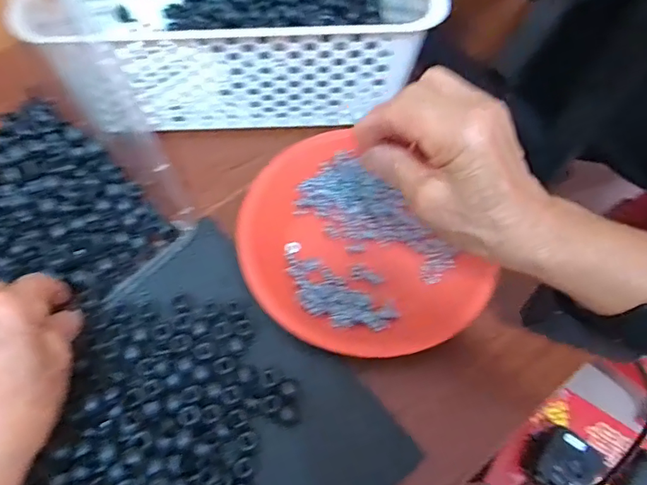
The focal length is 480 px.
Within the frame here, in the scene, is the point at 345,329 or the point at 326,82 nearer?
the point at 345,329

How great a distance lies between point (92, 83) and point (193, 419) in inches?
10.92

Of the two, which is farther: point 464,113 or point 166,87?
point 166,87

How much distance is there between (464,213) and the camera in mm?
257

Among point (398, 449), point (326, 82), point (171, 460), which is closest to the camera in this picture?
point (171, 460)

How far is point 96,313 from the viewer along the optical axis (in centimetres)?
34.0

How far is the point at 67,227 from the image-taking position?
359 mm

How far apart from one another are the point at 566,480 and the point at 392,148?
0.58 meters

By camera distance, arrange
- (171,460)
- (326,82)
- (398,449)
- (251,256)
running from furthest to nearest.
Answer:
1. (326,82)
2. (251,256)
3. (398,449)
4. (171,460)

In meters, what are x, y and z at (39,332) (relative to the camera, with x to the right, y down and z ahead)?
(-0.161, 0.051, 0.258)

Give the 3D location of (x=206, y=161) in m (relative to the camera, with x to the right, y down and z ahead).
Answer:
(-0.107, -0.071, 0.438)

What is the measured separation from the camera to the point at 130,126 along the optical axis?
1.399 ft

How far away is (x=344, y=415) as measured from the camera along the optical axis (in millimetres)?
330

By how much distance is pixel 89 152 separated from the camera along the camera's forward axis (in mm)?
369

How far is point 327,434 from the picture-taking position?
326 millimetres

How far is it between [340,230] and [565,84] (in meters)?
0.25

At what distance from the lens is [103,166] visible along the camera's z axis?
384 mm

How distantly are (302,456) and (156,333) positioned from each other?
13.6 centimetres

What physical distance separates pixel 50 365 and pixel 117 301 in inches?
3.78

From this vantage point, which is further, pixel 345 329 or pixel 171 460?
pixel 345 329

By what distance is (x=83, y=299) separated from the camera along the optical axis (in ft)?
1.11

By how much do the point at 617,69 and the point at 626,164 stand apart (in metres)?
0.25

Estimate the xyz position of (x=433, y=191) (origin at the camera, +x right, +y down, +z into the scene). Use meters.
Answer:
(0.057, -0.026, 0.259)
